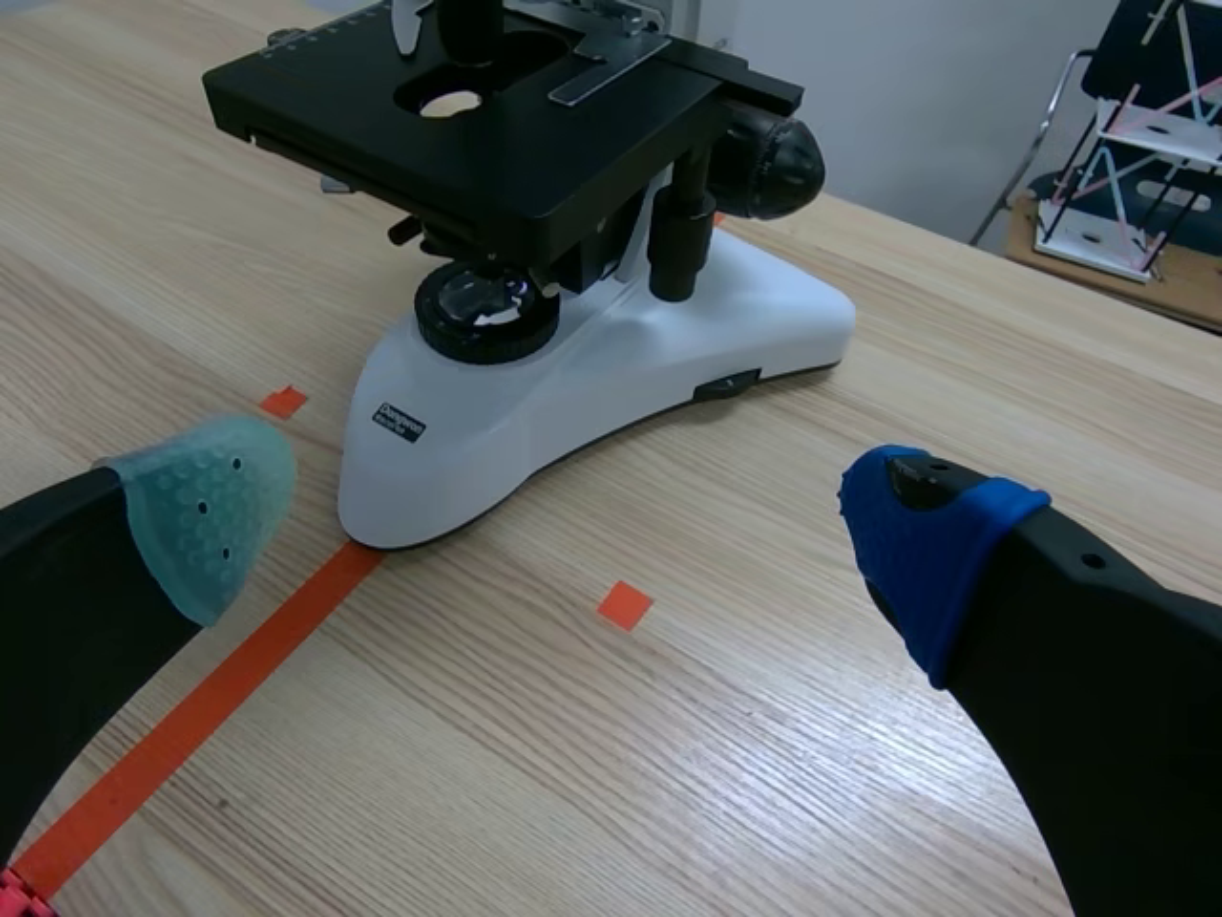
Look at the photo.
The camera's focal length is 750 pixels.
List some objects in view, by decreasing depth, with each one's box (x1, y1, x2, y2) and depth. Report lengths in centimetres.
- black chair: [970, 0, 1222, 254]; 96.7 cm
- black and white microscope: [204, 0, 855, 548]; 22.2 cm

